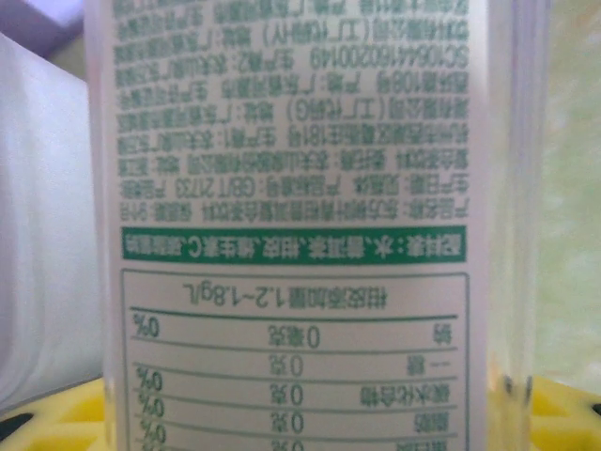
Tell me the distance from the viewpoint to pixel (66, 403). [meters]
0.067 m.
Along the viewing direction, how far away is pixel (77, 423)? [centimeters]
6.1 cm.
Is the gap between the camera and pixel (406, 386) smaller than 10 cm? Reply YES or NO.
YES.
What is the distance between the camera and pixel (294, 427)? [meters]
0.051 m.
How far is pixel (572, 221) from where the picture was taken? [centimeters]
19.0 cm.
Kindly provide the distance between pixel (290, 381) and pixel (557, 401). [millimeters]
49 mm.
